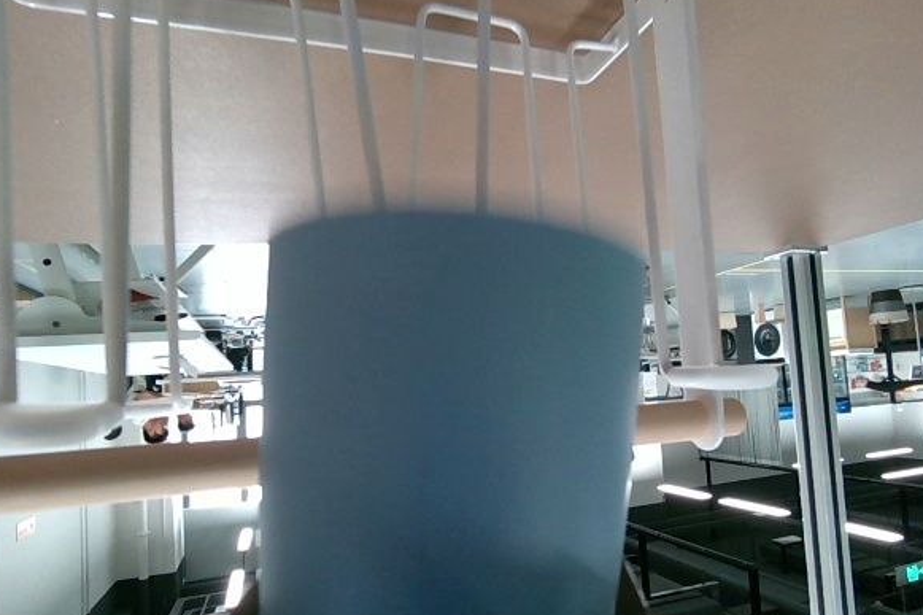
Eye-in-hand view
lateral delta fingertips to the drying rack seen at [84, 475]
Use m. left 0.086 m
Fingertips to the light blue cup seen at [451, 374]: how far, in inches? 3.7 in
